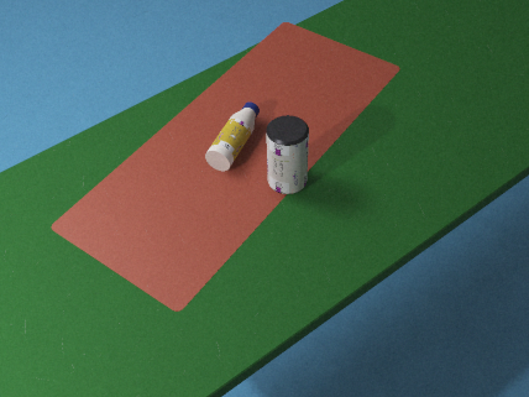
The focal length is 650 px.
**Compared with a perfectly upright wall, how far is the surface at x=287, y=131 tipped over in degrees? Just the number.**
90

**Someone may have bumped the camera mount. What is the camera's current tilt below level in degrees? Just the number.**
50

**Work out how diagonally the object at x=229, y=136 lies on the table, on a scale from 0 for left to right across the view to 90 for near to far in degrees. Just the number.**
66

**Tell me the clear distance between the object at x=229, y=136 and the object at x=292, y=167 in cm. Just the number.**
6.2

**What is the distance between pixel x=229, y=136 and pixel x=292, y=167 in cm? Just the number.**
14.2

